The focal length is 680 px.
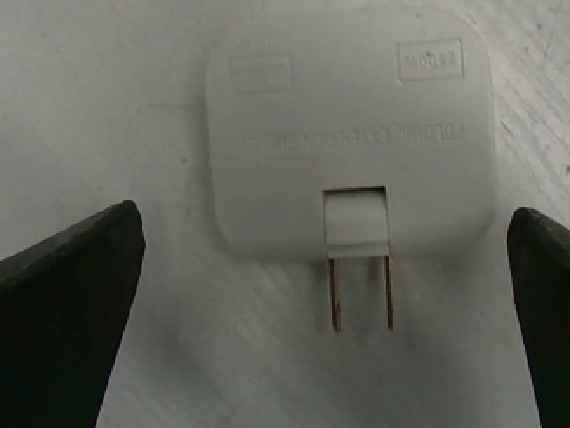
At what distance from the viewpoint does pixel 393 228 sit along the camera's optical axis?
15.3cm

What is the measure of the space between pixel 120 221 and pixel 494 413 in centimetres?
10.2

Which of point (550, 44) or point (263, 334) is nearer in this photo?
point (550, 44)

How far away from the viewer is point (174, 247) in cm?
18.0

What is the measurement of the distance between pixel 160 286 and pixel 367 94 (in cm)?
7.4

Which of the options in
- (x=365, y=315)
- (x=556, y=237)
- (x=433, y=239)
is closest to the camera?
(x=556, y=237)

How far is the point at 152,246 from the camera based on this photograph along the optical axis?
7.12 inches

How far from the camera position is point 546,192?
16.1cm

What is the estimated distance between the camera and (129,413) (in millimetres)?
188

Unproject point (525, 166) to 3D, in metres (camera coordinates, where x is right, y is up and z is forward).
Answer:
(0.059, 0.012, 0.161)

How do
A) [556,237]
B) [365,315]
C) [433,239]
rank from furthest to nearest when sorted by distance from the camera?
[365,315] → [433,239] → [556,237]

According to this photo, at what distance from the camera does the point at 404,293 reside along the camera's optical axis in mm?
171

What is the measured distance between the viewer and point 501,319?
0.167 m

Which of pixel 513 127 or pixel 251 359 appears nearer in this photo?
pixel 513 127

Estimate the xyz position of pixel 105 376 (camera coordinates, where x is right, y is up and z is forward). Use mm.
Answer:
(-34, -30, 136)

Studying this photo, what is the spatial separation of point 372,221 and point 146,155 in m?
0.062

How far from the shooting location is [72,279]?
0.390 feet

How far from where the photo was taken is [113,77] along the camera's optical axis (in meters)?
0.176

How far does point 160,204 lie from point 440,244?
72mm

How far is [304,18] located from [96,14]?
57 millimetres

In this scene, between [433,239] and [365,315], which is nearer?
[433,239]

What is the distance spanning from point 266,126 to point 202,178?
29 mm

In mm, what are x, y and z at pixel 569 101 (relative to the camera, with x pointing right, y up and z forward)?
(69, 27, 157)
